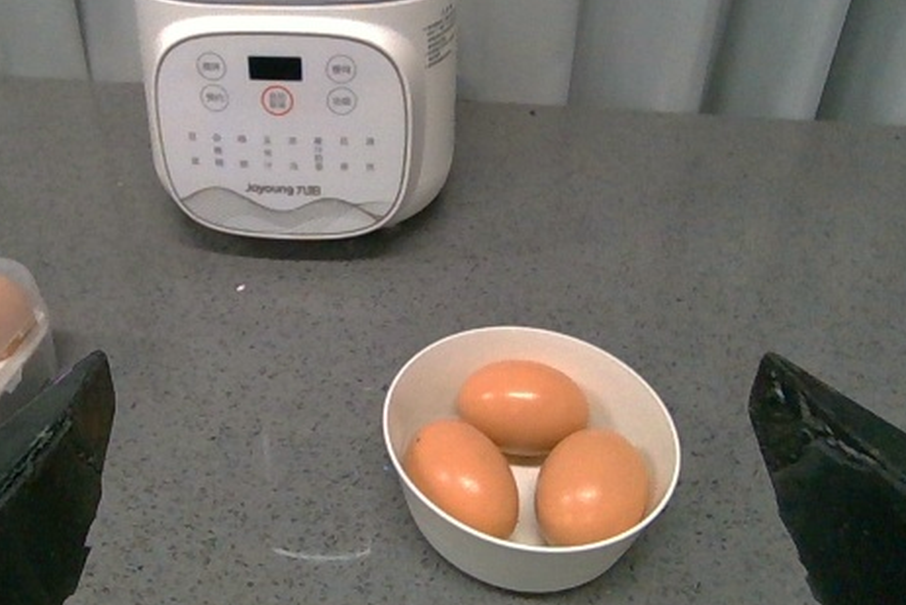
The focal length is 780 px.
Q1. Out of the white bowl located at 519,564 and the egg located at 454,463, which is the smaller object in actual size?
A1. egg

Q2. In image coordinates, must the egg move up or down to reach the white bowl located at 519,564?
A2. down

